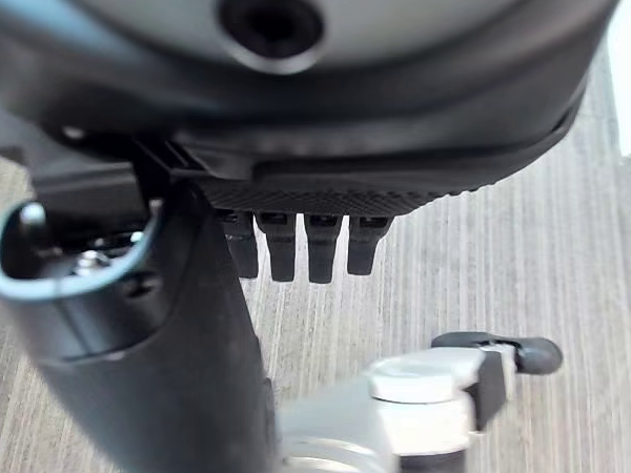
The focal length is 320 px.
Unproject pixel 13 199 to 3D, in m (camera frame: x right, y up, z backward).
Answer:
(-0.659, 0.081, -0.696)

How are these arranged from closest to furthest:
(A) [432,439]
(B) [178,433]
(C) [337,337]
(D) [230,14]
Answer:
(D) [230,14] → (B) [178,433] → (A) [432,439] → (C) [337,337]

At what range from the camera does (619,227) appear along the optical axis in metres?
0.596

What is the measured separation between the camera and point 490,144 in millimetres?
61

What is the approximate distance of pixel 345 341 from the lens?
1.908 feet

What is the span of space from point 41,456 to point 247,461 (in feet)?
2.606

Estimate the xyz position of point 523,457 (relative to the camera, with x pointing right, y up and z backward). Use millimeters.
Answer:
(354, -378, -523)

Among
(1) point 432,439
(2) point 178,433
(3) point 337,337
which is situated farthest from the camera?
(3) point 337,337

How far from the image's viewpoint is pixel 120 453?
0.209ft

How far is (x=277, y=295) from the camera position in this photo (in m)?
0.611

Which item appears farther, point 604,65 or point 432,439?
point 604,65

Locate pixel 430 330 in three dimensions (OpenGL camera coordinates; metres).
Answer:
(0.211, -0.173, -0.575)

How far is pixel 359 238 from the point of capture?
148mm

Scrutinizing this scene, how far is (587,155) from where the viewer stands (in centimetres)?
63.3

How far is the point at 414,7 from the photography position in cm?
4.1

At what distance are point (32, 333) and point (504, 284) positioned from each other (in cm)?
67.0

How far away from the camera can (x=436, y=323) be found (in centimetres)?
57.8

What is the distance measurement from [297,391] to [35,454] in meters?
0.518

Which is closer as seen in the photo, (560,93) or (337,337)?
(560,93)

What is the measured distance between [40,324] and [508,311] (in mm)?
670

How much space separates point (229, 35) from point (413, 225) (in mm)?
613

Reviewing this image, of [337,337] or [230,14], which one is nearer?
[230,14]
